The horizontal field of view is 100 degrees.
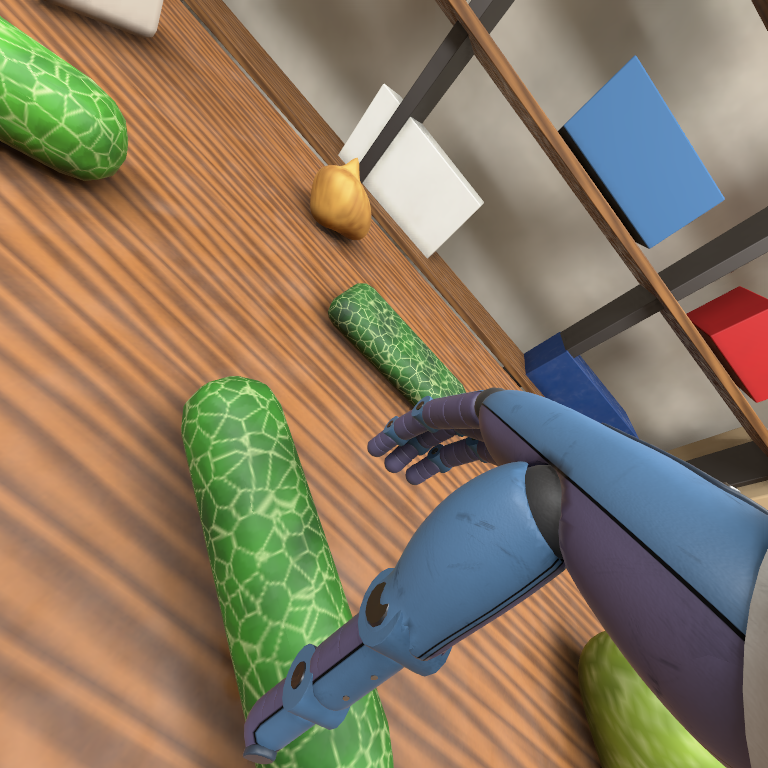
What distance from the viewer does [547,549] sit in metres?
0.07

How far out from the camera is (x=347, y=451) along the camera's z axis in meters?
0.35

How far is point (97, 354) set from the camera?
0.785 feet

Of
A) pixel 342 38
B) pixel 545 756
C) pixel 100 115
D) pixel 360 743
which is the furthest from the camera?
pixel 342 38

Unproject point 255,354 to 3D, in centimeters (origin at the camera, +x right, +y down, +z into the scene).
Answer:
(-13.5, -3.1, 33.7)

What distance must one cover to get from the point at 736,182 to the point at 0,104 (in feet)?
6.81

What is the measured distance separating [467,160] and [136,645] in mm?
1875

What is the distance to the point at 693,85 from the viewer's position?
119.0cm

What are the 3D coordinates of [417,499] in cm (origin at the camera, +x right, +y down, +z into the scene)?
(4.1, 14.0, 38.9)

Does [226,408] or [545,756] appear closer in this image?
[226,408]

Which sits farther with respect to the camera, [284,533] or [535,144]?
[535,144]

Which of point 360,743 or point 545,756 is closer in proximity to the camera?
point 360,743

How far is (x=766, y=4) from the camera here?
33.95 inches

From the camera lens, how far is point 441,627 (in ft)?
0.27

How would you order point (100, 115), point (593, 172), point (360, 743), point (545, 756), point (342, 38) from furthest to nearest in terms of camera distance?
point (342, 38) > point (593, 172) > point (545, 756) > point (100, 115) > point (360, 743)

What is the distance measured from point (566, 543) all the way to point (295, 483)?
0.601 feet

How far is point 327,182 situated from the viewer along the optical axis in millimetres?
521

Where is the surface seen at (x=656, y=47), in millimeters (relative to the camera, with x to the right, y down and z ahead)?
(995, -1228, 1172)

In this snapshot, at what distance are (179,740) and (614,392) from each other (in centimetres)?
222.2

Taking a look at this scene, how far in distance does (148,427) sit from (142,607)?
0.378ft

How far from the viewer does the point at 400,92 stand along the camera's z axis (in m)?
1.47

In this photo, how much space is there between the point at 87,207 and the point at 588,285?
6.212 feet

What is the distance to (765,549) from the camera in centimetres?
4.8
